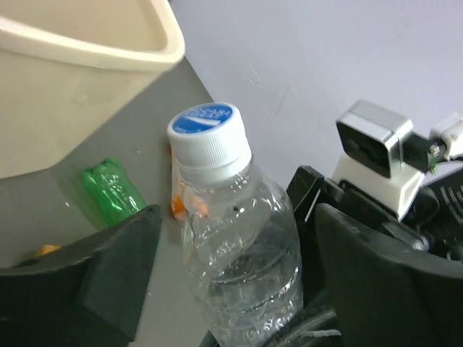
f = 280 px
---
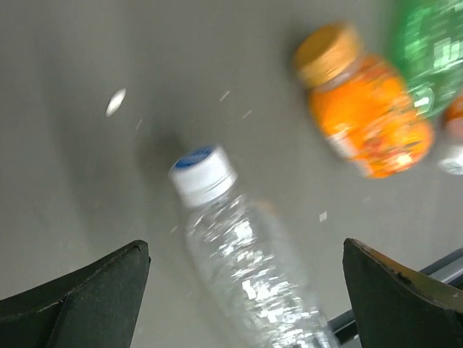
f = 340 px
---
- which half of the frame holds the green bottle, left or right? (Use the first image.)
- left
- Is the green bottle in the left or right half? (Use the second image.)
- right
